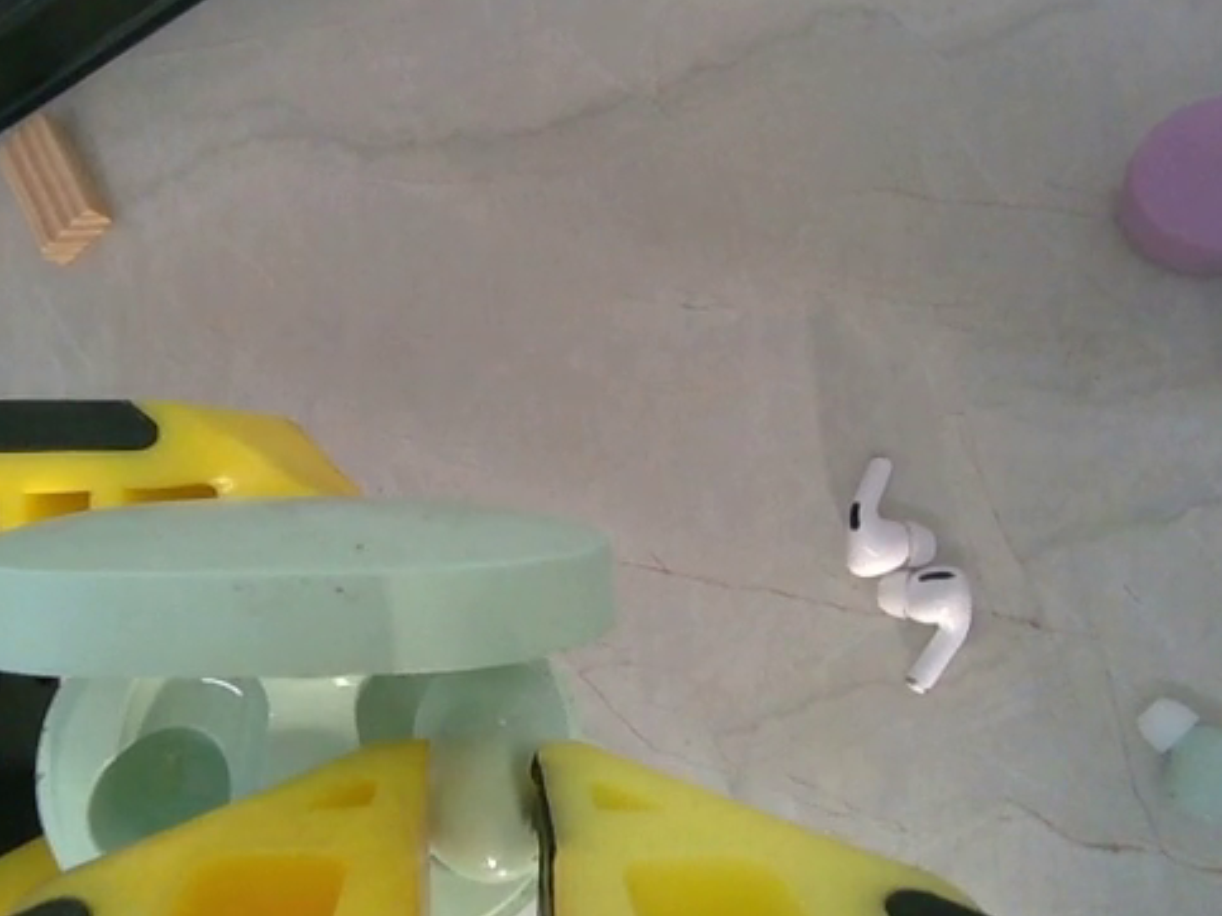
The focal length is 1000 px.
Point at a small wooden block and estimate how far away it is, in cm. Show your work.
Pixel: (56, 193)
Edge pixels: (22, 203), (90, 170)
Span in the image = √((90 − 22)² + (203 − 170)²) = 76 px
Physical span ≈ 3.2 cm
Depth = focal length × physical span ÷ span in the image = 1000 × 3.2 ÷ 76 = 42.1 cm
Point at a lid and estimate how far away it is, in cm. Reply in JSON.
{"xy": [279, 580], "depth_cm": 7.2}
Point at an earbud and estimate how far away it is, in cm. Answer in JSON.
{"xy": [884, 545], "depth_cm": 25.9}
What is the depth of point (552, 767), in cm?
8.3
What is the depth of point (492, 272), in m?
0.334
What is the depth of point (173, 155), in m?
0.400
